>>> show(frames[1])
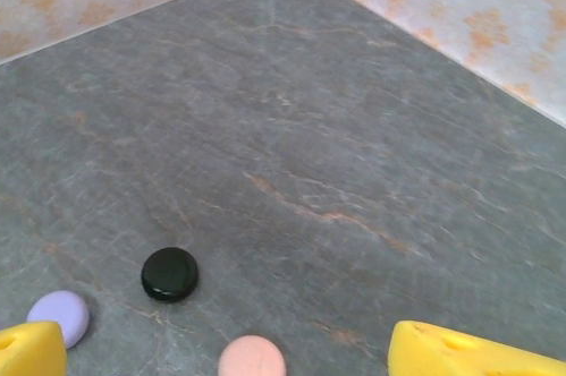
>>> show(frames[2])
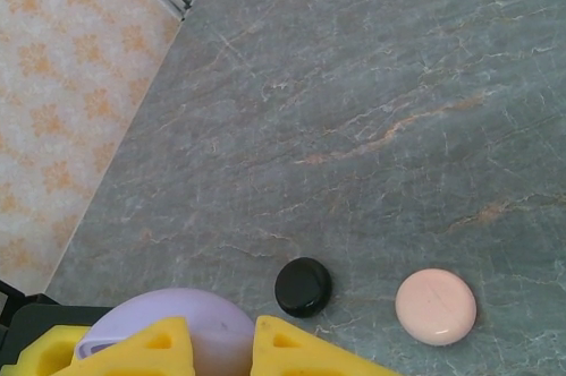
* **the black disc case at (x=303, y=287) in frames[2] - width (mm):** 47
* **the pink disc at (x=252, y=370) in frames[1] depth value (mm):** 315
